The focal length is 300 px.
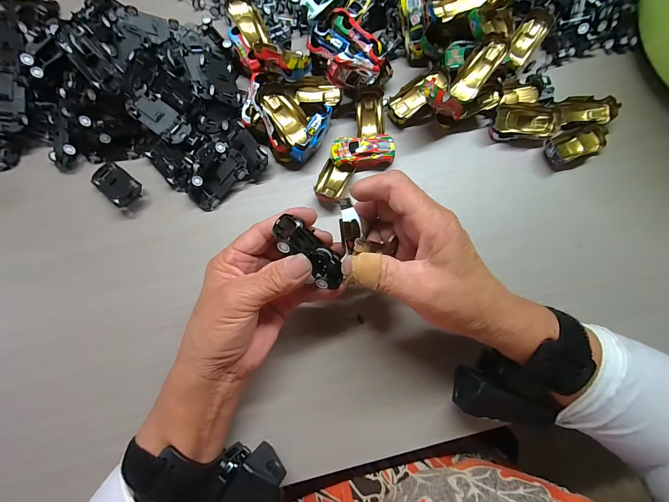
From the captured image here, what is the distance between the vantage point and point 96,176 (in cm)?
29.9

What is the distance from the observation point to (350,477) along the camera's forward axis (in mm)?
272

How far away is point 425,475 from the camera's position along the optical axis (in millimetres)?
228

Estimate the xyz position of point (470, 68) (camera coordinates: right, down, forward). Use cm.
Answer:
(13.8, -18.5, 30.0)

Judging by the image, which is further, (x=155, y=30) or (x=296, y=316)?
(x=155, y=30)

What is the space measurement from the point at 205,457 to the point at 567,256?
14.27 inches

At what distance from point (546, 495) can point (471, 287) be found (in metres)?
0.153

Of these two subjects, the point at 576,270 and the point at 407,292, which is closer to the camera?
the point at 407,292

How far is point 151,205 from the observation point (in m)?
0.296

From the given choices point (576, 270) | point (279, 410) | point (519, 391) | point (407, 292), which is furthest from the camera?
point (576, 270)

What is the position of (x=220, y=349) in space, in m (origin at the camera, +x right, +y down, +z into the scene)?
(-0.073, 0.063, 0.190)

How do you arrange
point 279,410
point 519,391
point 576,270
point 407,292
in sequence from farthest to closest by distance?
point 576,270 → point 279,410 → point 519,391 → point 407,292

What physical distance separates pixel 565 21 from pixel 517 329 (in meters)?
0.366

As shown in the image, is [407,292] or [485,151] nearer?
[407,292]

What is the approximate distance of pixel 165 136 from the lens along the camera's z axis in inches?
11.50

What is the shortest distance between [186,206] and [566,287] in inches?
14.93

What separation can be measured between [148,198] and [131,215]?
2.3 cm

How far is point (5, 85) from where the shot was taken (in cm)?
28.6

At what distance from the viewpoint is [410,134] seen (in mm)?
319

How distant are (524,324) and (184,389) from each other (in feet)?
0.727

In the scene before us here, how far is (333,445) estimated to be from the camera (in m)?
0.257

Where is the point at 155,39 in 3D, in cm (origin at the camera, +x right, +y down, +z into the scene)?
(-18.9, -22.3, 31.3)

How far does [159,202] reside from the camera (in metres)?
0.296
